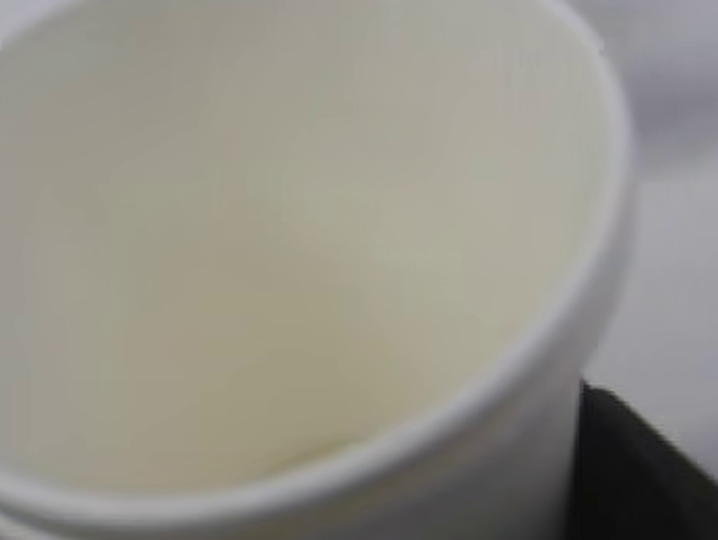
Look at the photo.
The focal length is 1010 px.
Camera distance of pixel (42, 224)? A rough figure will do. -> 11cm
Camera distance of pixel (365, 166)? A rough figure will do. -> 12cm
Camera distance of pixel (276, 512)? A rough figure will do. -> 7cm
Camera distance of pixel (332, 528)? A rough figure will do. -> 7cm
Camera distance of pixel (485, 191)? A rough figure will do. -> 11cm
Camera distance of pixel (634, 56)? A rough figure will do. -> 34cm
